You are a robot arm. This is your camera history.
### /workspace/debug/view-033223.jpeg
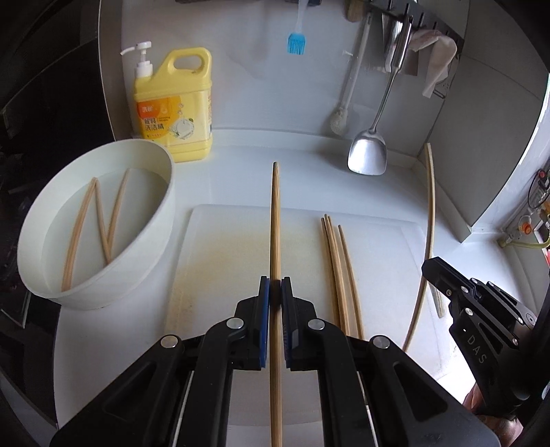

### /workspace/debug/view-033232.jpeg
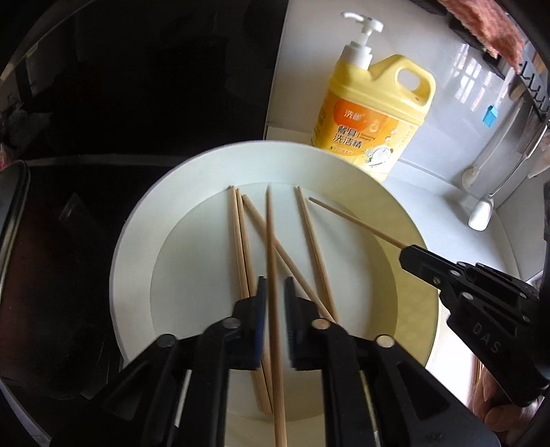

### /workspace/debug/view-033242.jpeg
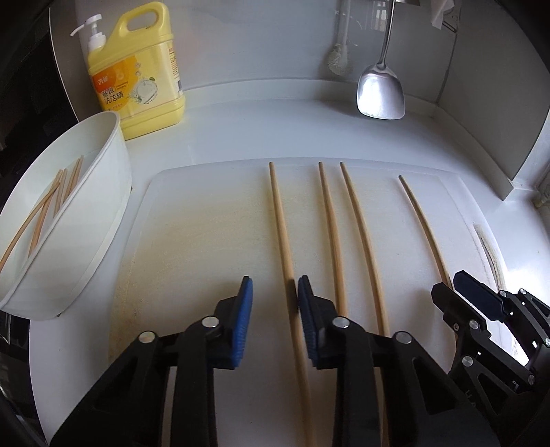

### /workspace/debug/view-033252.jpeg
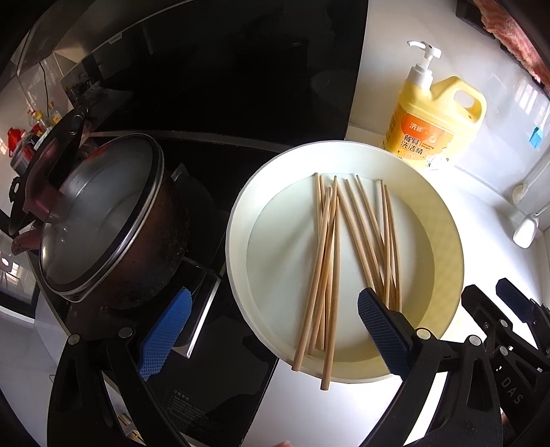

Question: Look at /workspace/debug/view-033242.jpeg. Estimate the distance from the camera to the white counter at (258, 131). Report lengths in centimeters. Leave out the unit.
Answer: 25.3

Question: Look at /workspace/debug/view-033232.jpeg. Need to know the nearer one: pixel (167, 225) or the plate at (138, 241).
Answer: plate at (138, 241)

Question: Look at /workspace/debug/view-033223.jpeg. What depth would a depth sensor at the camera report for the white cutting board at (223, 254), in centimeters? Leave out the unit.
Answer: 24.5

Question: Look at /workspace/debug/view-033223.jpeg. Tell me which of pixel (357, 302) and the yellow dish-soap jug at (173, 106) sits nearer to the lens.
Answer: pixel (357, 302)

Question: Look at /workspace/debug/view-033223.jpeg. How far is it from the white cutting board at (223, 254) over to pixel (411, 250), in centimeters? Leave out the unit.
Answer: 28.5

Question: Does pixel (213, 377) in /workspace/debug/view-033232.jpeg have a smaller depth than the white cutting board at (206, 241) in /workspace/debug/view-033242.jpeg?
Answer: Yes

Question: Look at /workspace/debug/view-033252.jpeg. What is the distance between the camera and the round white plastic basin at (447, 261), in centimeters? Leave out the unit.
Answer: 20.9

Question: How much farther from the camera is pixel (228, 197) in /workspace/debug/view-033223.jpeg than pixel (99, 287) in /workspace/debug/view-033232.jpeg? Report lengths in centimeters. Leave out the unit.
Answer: 17.3

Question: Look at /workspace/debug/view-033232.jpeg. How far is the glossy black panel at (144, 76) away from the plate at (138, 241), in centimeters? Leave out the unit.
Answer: 20.5

